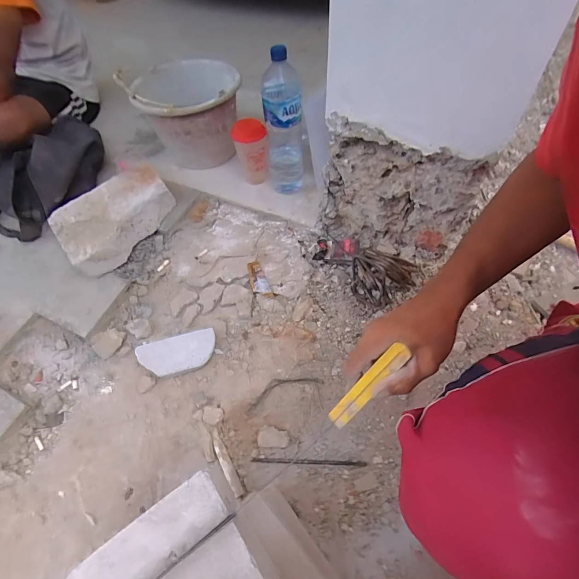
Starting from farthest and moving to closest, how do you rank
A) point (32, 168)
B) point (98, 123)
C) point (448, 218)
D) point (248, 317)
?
point (98, 123), point (32, 168), point (248, 317), point (448, 218)

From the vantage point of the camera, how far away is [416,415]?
294 mm

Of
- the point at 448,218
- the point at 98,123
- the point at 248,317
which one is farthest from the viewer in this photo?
the point at 98,123

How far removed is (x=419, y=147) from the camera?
1.806ft

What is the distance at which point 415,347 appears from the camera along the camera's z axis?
1.105 ft

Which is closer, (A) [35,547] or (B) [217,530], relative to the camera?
(B) [217,530]

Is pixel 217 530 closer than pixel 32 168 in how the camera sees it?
Yes

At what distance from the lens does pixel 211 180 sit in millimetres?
975

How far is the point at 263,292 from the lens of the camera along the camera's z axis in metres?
0.73

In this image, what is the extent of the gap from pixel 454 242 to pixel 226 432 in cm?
57.8

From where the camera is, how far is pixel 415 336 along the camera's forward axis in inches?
13.28

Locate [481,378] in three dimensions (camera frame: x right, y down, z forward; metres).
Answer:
(0.165, 0.076, 0.289)

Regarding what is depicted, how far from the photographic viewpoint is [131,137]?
1097 mm

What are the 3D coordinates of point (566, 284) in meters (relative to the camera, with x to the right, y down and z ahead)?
(0.570, -0.010, 0.694)

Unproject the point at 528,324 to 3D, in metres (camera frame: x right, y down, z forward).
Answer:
(0.460, 0.067, 0.651)

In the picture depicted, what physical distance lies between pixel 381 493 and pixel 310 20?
176.2 centimetres

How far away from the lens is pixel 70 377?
0.70m

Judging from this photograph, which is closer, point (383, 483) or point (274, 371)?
point (383, 483)

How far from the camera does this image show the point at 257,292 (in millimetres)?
736

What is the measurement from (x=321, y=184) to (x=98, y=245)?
0.52 metres

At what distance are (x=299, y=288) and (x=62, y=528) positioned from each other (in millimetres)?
600

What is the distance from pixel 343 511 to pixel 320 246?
50.1cm

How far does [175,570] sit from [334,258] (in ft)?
1.88
